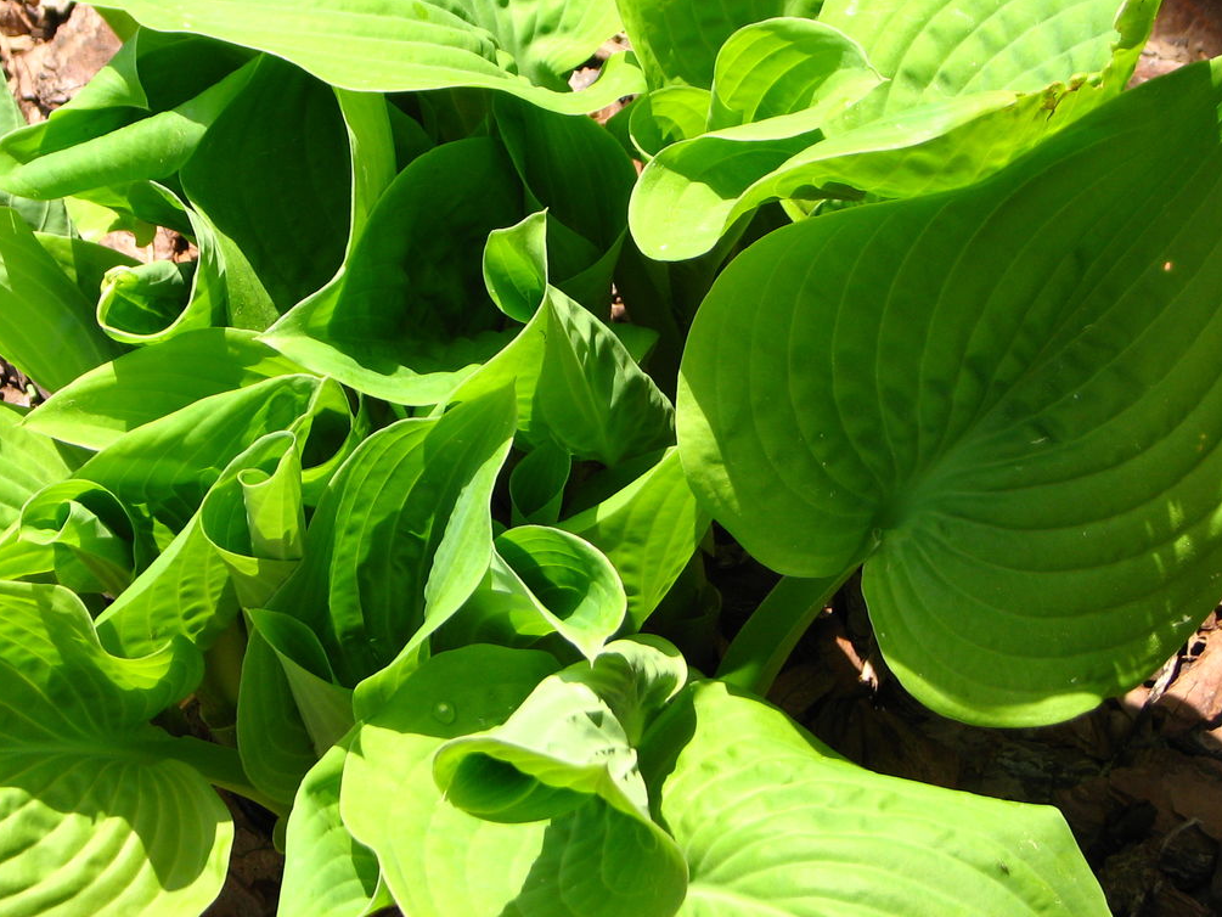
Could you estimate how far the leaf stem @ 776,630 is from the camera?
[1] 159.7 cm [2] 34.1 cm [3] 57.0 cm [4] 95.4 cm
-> [3] 57.0 cm
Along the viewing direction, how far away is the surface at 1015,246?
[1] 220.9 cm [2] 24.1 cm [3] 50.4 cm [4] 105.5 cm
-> [3] 50.4 cm
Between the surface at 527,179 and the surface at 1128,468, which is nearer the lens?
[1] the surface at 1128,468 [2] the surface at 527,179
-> [1] the surface at 1128,468
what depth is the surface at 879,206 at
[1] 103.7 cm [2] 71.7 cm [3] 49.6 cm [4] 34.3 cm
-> [3] 49.6 cm
